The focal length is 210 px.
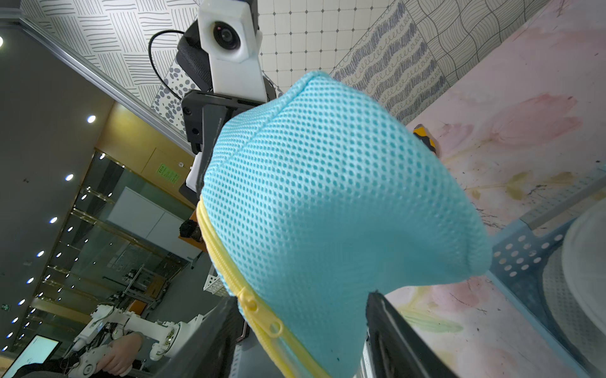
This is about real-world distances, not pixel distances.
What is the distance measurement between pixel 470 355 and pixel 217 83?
0.427m

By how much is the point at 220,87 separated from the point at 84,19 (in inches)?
26.16

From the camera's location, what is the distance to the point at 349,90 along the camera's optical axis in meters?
0.097

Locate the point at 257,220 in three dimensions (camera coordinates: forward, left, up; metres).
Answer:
(0.104, 0.021, -0.017)

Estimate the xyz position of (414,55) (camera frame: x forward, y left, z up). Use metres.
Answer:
(0.585, -0.315, 0.333)

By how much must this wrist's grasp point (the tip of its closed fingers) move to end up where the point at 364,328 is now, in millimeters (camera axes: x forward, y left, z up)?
(26, -36, -26)

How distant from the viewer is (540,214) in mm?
233

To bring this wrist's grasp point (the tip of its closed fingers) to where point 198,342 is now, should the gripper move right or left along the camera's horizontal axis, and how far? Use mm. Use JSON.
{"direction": "left", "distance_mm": 32}

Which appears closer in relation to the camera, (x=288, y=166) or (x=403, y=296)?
(x=288, y=166)

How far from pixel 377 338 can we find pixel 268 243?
0.057 meters

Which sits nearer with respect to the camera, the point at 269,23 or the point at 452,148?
the point at 452,148

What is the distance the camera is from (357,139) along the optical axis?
90 millimetres

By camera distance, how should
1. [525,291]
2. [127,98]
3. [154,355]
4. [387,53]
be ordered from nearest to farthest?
[525,291]
[387,53]
[127,98]
[154,355]

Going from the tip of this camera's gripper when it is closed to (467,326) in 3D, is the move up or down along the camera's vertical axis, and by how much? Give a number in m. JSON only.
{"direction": "down", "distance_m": 0.133}

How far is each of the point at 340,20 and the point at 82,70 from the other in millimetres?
713

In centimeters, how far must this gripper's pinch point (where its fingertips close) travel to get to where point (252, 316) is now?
2.3

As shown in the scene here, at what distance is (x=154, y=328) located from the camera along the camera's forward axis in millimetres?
786

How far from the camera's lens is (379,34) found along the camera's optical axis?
559 millimetres

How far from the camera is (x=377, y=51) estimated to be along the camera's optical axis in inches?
22.81

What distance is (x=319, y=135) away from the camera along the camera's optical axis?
3.83 inches

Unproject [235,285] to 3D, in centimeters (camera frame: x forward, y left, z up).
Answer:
(10.3, 3.1, -4.6)

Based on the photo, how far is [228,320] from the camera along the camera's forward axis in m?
0.080

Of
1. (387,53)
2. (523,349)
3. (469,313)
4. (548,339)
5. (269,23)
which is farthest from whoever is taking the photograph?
(387,53)

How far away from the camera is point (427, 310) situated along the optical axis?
33.8 cm

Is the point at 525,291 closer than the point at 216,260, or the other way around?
the point at 216,260

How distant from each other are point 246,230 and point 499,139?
51.0 centimetres

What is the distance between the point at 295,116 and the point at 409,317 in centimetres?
38.9
